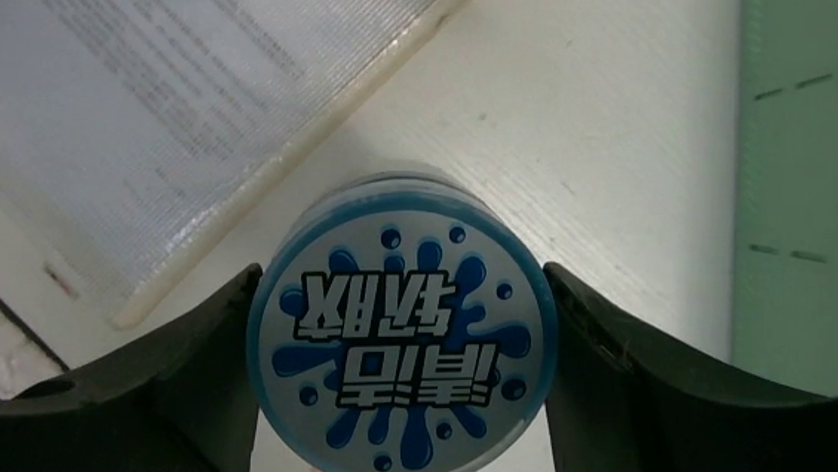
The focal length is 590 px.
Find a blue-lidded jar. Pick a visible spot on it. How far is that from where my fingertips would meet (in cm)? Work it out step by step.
Where the fingertips would meet: pixel (401, 275), depth ~ 14.9 cm
Blue-lidded jar: pixel (404, 327), depth ~ 11.0 cm
Forward = object depth - fingertip depth = 11.0 - 14.9 = -3.9 cm
Right of the fingertips ~ 0.1 cm
Down from the fingertips ~ 0.4 cm
Straight-line distance = sqrt(forward**2 + right**2 + down**2) = sqrt((-3.9)**2 + 0.1**2 + 0.4**2) = 3.9 cm
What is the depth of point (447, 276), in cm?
10.9
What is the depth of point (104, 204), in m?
0.327
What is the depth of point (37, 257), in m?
0.329
